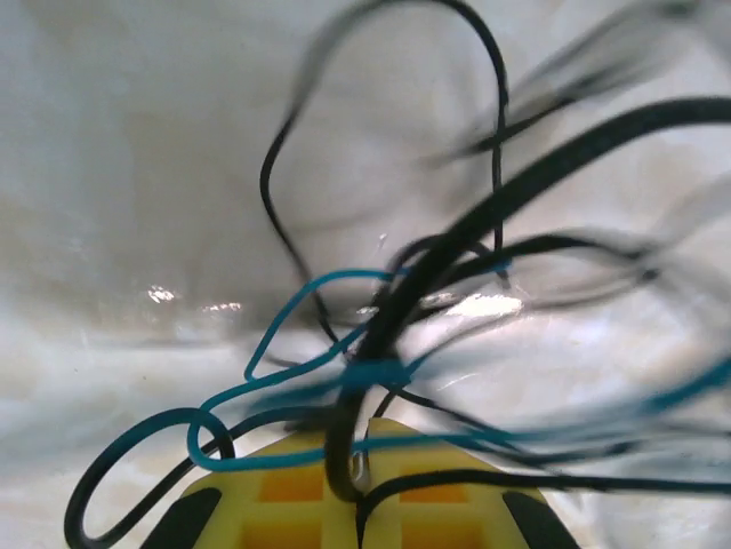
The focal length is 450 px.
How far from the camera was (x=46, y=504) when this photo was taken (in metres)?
0.126

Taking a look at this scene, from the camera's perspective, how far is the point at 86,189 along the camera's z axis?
0.092 metres

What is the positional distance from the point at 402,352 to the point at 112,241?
2.98 inches

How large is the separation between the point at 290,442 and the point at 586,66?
0.100 m

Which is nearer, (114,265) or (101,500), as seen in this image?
(114,265)

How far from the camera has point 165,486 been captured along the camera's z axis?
0.129m

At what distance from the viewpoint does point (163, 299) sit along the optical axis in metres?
0.105

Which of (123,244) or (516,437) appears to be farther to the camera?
(516,437)

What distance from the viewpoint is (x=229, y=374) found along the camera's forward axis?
117mm

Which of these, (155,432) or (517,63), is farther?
(155,432)

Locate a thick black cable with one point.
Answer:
[457, 235]

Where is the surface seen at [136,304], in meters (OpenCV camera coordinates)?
(-0.052, 0.006, 0.105)

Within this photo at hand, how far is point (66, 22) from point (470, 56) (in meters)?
0.077

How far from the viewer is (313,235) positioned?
0.105 meters

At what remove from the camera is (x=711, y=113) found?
108mm

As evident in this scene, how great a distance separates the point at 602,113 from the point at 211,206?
9.2cm

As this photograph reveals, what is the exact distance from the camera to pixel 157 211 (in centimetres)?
9.7

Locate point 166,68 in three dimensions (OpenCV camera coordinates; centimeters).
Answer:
(-3.7, -4.0, 8.6)
